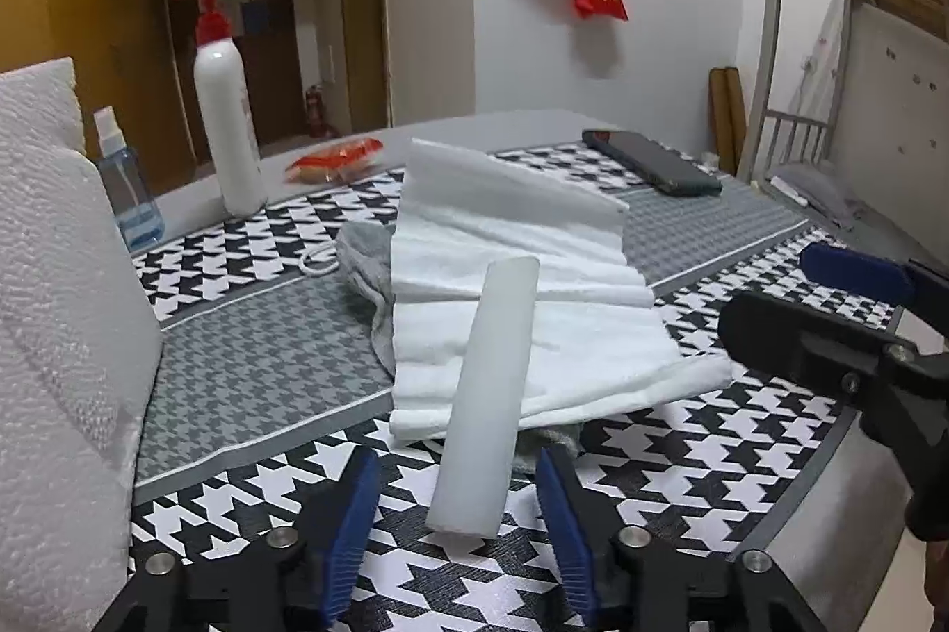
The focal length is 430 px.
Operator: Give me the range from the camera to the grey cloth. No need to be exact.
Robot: Roughly 8 inches.
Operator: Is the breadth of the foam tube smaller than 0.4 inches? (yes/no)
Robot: no
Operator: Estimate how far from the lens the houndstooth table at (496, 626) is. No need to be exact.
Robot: 4 inches, roughly.
